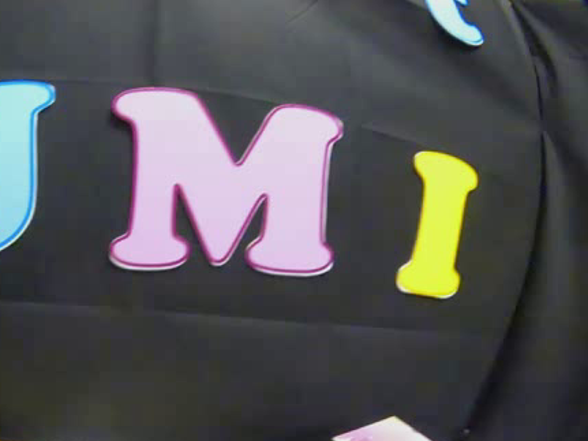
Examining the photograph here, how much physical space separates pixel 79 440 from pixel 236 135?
650 millimetres

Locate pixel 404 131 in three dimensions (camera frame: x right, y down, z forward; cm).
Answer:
(21.3, -19.1, 79.1)

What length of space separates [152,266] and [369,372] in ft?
1.514

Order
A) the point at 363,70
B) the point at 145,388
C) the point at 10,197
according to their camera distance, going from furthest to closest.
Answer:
the point at 363,70 → the point at 145,388 → the point at 10,197

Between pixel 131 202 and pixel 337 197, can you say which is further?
pixel 337 197

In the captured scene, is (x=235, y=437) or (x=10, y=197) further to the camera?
(x=235, y=437)

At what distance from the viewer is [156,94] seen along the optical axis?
25.11 inches

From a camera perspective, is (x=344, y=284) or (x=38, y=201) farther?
(x=344, y=284)

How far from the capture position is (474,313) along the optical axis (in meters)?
0.888

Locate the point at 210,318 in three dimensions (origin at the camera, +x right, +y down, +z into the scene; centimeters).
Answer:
(-13.0, 17.8, 68.3)

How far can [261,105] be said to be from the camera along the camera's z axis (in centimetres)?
69.7

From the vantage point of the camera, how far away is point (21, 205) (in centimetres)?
57.8

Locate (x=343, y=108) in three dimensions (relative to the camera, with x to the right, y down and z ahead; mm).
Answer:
(99, -218, 747)

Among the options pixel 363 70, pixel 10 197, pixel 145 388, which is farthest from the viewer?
pixel 363 70

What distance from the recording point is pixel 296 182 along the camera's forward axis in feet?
2.360

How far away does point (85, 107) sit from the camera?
0.607 meters

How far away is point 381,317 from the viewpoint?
2.621 ft

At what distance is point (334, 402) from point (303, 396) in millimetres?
72

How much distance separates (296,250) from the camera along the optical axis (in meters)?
0.727

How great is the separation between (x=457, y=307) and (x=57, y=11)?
923 millimetres

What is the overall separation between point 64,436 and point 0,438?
13.0cm

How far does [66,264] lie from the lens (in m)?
0.604

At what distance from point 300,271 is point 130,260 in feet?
0.898
